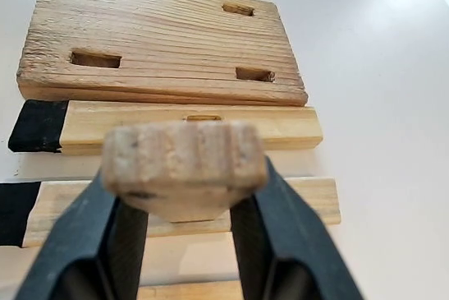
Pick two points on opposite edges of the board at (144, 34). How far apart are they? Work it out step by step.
Actual size ≈ 20.2 cm
Edges: (28, 32), (287, 38)
Size in pixels = √((287 − 28)² + (38 − 32)²) = 259 px
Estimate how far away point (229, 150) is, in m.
0.061
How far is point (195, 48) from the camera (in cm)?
19.0
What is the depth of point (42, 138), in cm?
14.3
